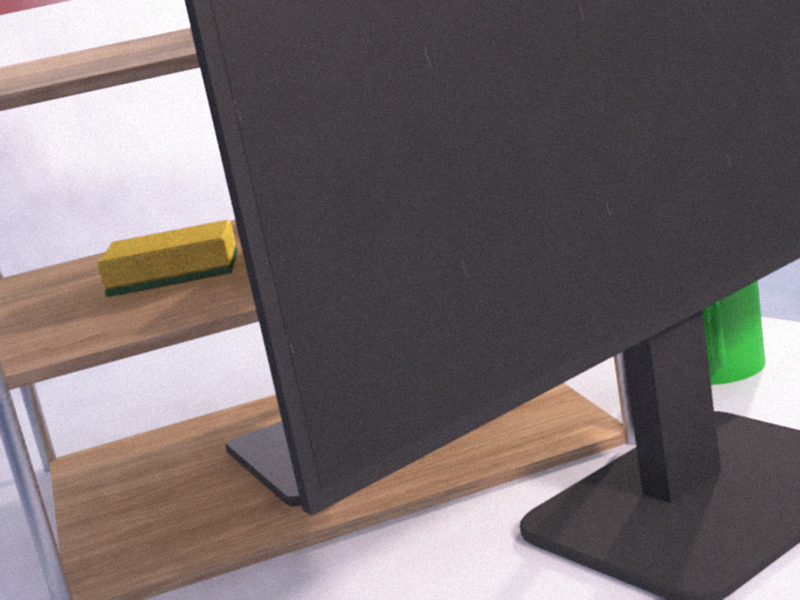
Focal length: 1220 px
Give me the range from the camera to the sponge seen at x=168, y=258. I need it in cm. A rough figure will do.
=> 93 cm.
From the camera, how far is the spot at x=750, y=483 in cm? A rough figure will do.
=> 83 cm.
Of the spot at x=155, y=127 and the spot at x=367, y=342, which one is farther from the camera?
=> The spot at x=155, y=127.
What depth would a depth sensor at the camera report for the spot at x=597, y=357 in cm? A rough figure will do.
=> 75 cm.
